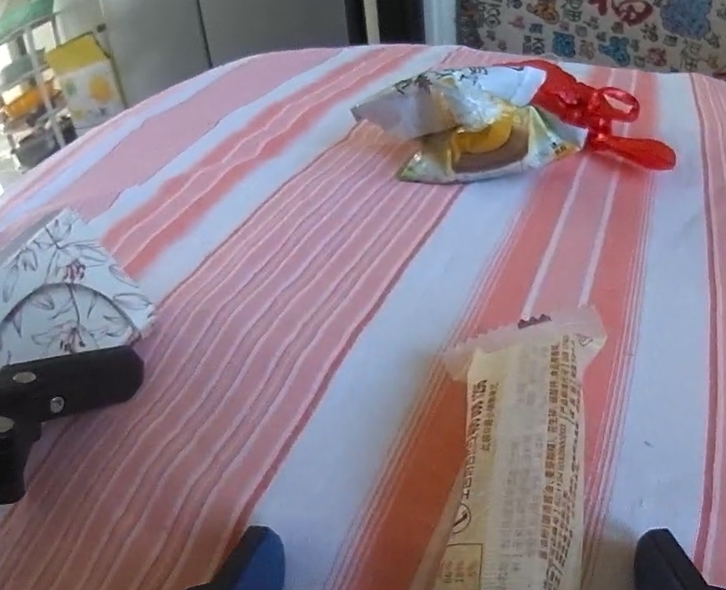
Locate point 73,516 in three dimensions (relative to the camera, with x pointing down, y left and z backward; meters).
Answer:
(0.058, 0.088, -0.125)

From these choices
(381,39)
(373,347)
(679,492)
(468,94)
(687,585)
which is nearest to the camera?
(687,585)

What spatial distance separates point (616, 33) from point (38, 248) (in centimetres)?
92.2

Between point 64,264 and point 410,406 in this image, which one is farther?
point 64,264

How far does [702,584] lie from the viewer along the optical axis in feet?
0.222

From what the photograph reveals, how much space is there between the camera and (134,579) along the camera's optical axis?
0.109 m

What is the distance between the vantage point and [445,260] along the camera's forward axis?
18.5 centimetres

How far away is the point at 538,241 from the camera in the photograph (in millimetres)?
187

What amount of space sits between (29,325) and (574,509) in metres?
0.175

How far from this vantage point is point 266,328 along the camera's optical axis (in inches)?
6.67

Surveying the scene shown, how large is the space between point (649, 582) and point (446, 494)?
0.052 m

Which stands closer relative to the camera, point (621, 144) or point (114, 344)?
point (114, 344)

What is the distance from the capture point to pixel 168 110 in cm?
38.9

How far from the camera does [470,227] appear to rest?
0.199 meters

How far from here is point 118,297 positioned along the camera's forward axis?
0.548 feet

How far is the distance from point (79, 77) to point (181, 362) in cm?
176.4

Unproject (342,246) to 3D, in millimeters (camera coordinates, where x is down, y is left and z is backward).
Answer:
(-19, 8, -199)

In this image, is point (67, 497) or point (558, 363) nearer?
point (558, 363)

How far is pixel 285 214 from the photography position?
0.739 feet

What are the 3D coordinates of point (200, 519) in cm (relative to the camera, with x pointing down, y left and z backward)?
(5.5, 4.4, -12.0)

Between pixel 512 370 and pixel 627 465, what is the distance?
0.040 metres

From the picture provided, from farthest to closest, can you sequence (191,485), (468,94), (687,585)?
(468,94) → (191,485) → (687,585)

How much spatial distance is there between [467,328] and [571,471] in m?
0.072
